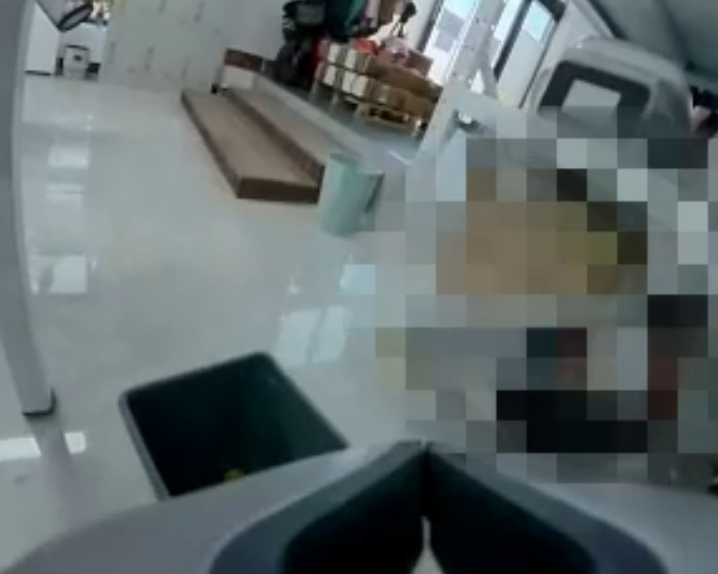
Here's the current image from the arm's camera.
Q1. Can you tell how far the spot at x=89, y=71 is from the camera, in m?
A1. about 2.459 m

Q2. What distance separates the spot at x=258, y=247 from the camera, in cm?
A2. about 124.6 cm

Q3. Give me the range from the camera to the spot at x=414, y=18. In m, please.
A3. about 3.907 m

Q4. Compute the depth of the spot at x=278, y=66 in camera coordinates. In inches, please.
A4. about 119.8 in

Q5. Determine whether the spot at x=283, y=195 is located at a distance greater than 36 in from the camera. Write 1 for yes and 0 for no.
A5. 1

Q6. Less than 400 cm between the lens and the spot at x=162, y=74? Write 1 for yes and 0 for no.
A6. 1

